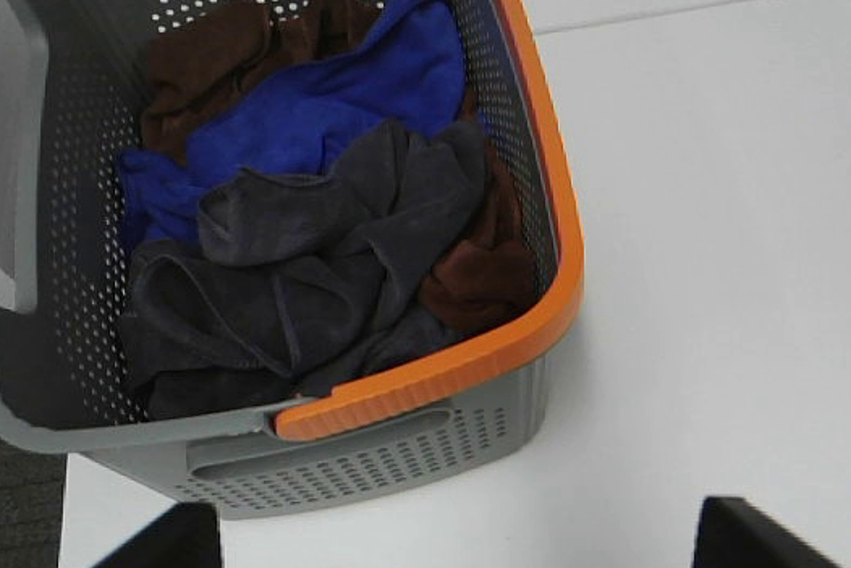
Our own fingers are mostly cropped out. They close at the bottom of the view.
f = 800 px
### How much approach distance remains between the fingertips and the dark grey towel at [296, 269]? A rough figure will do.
35 centimeters

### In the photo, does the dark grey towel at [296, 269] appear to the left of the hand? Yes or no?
yes

